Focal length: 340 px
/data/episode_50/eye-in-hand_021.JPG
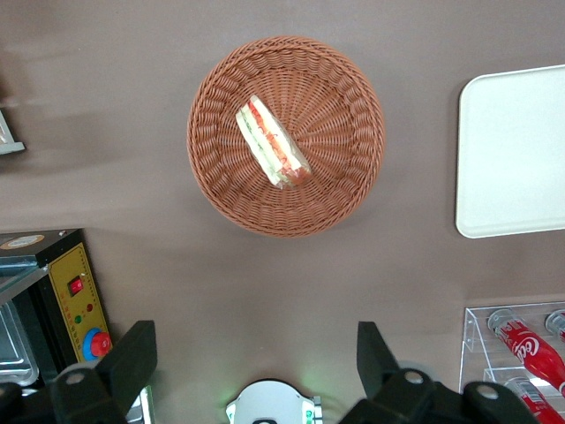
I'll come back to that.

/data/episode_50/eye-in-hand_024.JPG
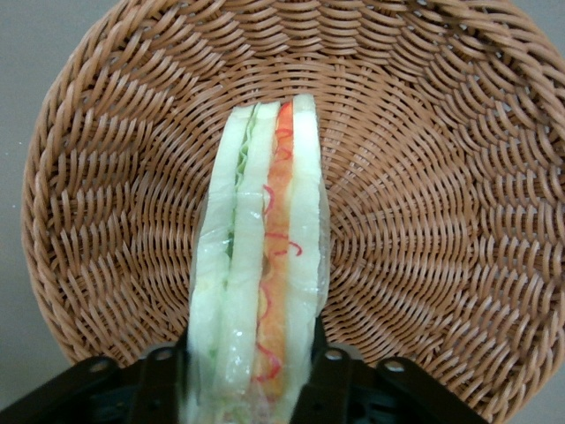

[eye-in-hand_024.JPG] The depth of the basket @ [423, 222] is 20.6 cm.
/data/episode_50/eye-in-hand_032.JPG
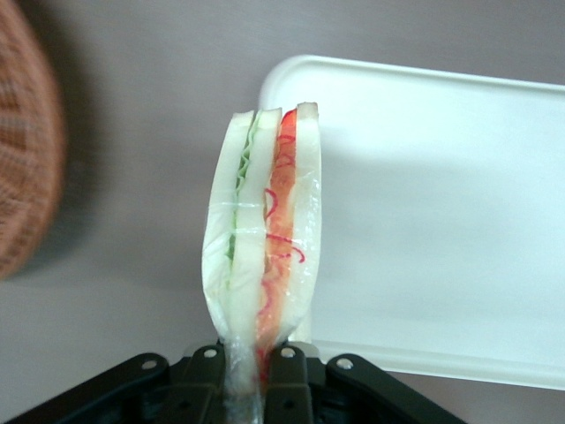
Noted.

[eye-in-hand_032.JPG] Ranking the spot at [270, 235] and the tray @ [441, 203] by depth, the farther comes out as the tray @ [441, 203].
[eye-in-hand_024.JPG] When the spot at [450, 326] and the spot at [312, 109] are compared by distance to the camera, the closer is the spot at [312, 109].
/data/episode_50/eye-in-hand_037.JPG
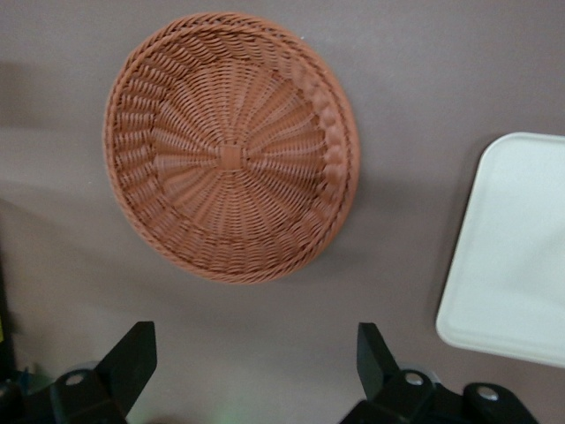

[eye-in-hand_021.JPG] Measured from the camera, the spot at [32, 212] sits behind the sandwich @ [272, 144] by 14.8 cm.
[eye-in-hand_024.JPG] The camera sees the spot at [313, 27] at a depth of 17.4 cm.
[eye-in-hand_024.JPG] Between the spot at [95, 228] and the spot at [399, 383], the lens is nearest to the spot at [399, 383].
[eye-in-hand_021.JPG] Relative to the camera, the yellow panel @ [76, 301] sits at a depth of 58.4 cm.
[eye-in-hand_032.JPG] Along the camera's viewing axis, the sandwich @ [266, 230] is 12.9 cm out.
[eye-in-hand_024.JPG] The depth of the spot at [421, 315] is 22.3 cm.
